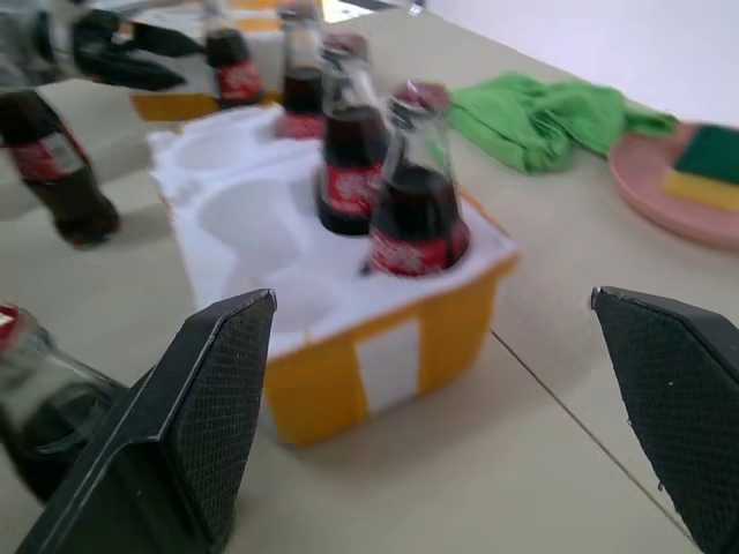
Prompt: Not the pixel distance, the real one: how far is the point at [381, 337] from the point at [438, 157]? [mm] Answer in JSON.
Response: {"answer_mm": 92}

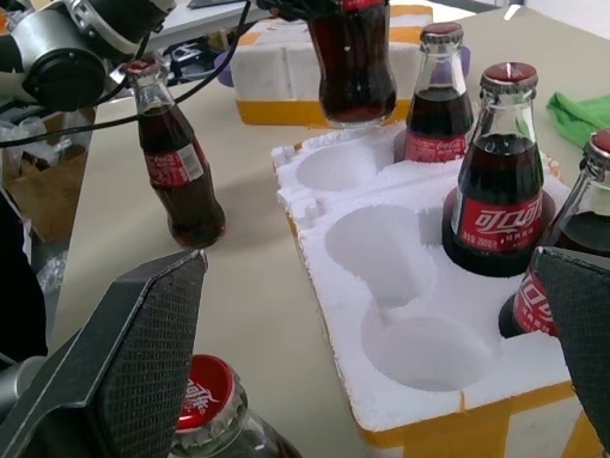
Prompt: Not the pixel distance, the real one: how far is the point at [567, 101] from the point at [119, 59]? [mm] Answer in JSON.
Response: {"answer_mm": 485}

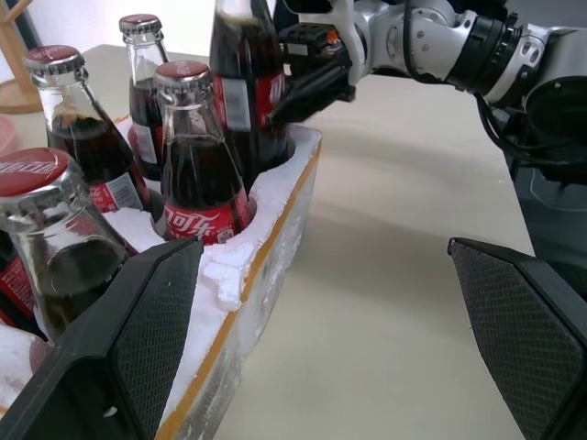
Prompt: Not the pixel distance, the real one: how far is the point at [41, 346] from the point at [270, 88]? [mm] Answer in JSON.
Response: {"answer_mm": 192}

